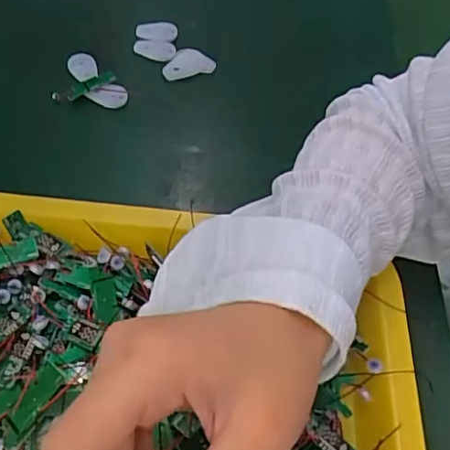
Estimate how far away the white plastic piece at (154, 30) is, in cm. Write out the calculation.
Opposite edges: (135, 29), (178, 32)
Physical size ≈ 3.8 cm
Size in pixels = √((178 - 135)² + (32 - 29)²) = 43 px
Focal length ≈ 560 px
Depth = focal length · physical size / size in pixels = 560 · 3.8 / 43 = 49.5 cm
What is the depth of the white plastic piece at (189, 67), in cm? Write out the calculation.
Opposite edges: (161, 72), (215, 61)
Physical size ≈ 4.5 cm
Size in pixels = √((215 - 161)² + (72 - 61)²) = 55 px
Depth = focal length · physical size / size in pixels = 560 · 4.5 / 55 = 45.8 cm
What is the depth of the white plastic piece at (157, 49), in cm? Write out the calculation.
Opposite edges: (132, 47), (176, 53)
Physical size ≈ 3.7 cm
Size in pixels = √((176 - 132)² + (53 - 47)²) = 44 px
Depth = focal length · physical size / size in pixels = 560 · 3.7 / 44 = 47.1 cm
